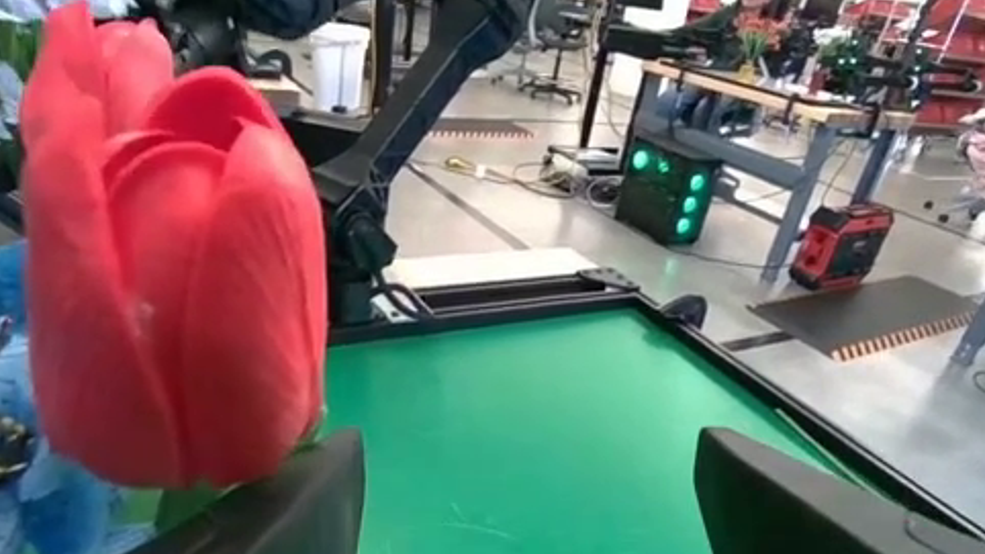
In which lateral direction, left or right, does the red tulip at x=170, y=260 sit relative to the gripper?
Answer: Should be left.
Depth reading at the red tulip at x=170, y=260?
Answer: Approximately 6.6 centimeters.
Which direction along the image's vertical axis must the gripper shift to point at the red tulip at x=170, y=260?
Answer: Should be up.
